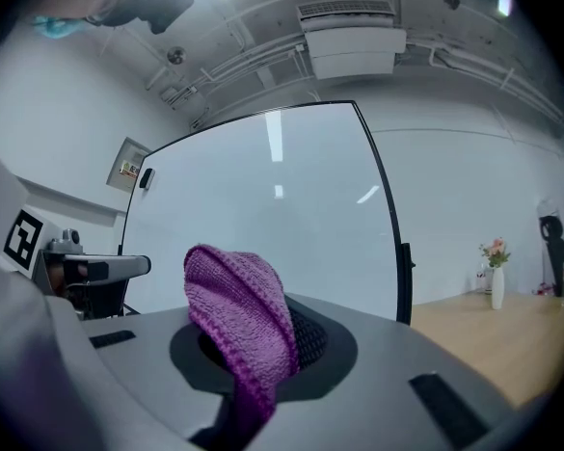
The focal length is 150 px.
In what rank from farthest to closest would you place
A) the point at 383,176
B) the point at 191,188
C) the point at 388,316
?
the point at 191,188, the point at 383,176, the point at 388,316

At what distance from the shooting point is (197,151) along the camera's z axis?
1.746 feet

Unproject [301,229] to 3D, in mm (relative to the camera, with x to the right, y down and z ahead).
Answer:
(52, 12, 387)

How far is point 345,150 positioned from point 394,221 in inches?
10.00

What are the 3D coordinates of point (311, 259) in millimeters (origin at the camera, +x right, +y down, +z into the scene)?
(77, 88, 365)

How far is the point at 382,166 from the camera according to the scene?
1.231 ft

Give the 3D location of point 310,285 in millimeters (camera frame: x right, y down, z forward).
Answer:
(74, 152, 351)

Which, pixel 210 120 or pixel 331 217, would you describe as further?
pixel 210 120

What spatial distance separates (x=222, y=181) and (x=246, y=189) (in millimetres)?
105

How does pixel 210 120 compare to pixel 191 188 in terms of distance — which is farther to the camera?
pixel 210 120

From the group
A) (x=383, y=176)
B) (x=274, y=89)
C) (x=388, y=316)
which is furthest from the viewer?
(x=274, y=89)

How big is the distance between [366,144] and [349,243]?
1.073 feet

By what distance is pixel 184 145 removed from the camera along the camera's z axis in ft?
1.847

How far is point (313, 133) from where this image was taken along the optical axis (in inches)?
17.57

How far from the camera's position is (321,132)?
0.442 m

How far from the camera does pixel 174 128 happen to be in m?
1.405

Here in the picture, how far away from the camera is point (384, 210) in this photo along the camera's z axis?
1.154 ft

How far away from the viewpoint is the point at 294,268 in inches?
14.51

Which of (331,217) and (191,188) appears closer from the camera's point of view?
(331,217)

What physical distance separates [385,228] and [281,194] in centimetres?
30.2

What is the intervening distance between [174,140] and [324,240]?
7.082ft

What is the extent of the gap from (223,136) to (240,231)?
42.9 cm

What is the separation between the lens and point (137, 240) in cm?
49.9
